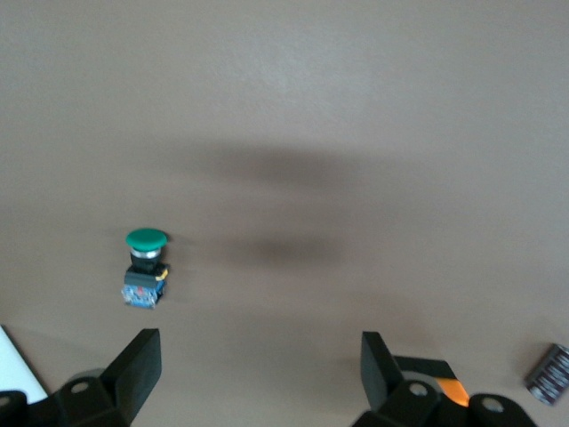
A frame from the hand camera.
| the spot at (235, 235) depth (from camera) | 0.362 meters. |
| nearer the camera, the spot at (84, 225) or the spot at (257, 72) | The spot at (257, 72). |
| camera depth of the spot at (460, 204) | 0.344 meters. |
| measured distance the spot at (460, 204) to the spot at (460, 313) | 0.127 meters. |
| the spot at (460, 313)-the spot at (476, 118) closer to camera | The spot at (476, 118). |
